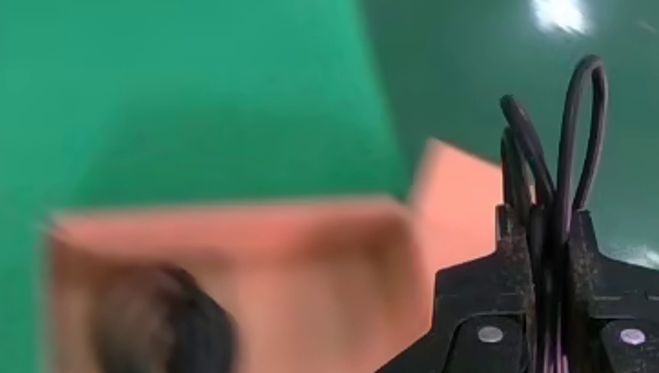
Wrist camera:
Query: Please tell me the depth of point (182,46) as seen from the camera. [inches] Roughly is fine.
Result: ~20 inches
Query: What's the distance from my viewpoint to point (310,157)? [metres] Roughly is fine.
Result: ~0.50 metres
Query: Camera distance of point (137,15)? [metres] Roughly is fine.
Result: ~0.50 metres
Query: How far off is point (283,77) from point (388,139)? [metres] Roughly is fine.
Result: ~0.08 metres
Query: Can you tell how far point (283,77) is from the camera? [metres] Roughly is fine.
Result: ~0.52 metres
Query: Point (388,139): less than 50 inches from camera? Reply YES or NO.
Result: YES
